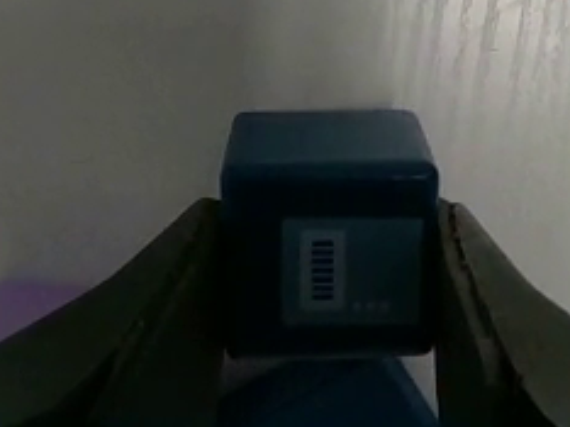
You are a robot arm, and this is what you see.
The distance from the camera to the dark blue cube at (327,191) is 5 inches.
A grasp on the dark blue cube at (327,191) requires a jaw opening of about 1 inch.
